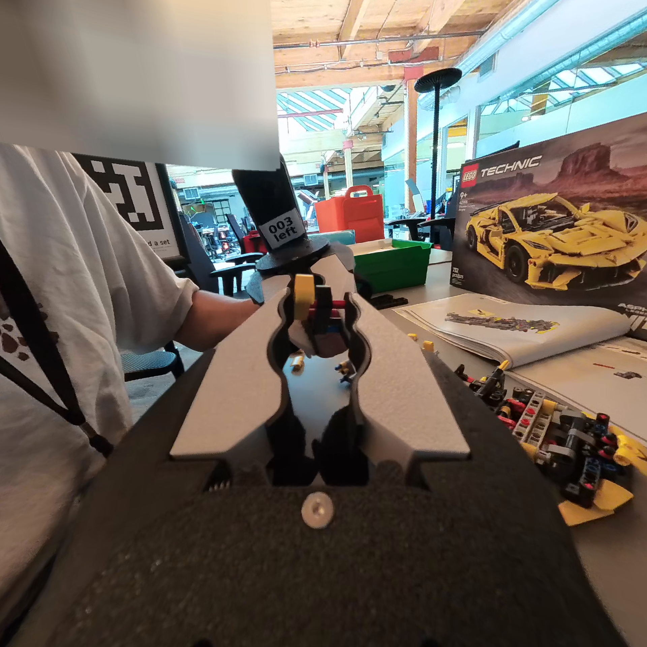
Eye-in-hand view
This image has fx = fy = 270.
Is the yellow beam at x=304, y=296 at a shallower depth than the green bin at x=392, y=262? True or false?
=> true
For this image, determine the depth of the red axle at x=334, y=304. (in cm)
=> 14.6cm
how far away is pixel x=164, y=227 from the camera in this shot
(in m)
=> 0.660m
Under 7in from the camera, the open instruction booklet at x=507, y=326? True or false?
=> false
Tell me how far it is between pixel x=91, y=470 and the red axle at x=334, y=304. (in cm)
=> 29.5cm
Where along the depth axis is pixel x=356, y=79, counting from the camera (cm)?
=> 444.9cm
